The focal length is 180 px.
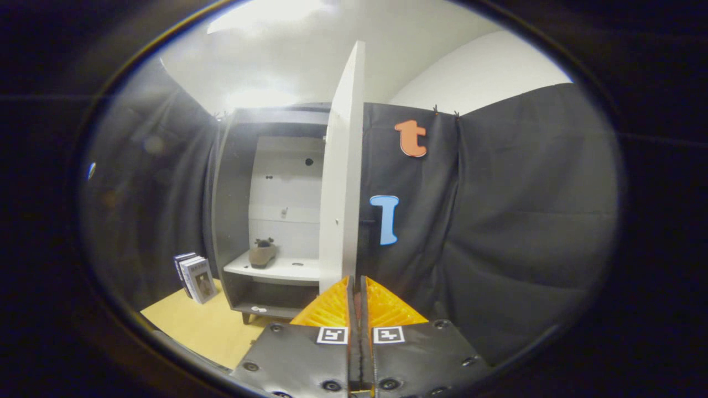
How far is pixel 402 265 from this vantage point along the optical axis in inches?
36.86

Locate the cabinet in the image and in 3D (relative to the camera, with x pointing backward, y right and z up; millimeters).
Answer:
(276, 270), at (-518, -271, -242)

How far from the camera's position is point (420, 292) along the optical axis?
3.224 ft

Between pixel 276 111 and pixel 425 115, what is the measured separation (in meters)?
0.850

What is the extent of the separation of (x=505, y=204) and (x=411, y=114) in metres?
0.766

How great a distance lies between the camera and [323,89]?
57.57 inches

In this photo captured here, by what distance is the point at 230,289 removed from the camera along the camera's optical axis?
1.497 feet

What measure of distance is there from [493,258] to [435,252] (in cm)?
36.5

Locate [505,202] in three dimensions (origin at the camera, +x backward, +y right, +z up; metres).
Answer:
(-0.616, 0.657, 0.022)

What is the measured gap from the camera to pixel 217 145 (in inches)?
36.18

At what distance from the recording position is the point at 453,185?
920 mm

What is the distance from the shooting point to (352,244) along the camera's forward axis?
158 mm

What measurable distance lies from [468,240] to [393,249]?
15.99 inches

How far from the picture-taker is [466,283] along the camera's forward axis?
2.446 ft

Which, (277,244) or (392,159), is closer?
(277,244)

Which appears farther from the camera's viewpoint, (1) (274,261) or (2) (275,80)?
(2) (275,80)

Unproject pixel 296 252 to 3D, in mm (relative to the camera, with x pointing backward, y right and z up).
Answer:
(-761, -283, -242)
